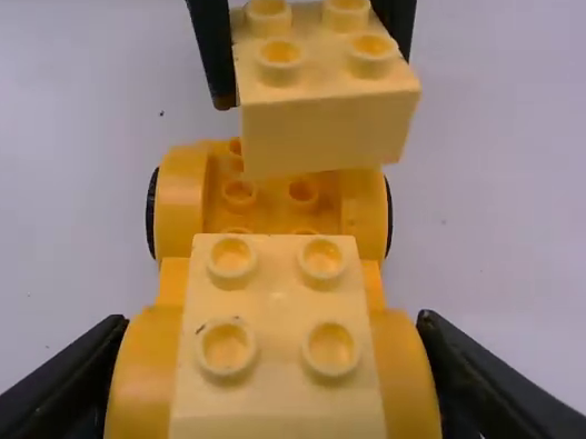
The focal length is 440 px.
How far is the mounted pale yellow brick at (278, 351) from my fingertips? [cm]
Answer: Estimated at 2.7 cm.
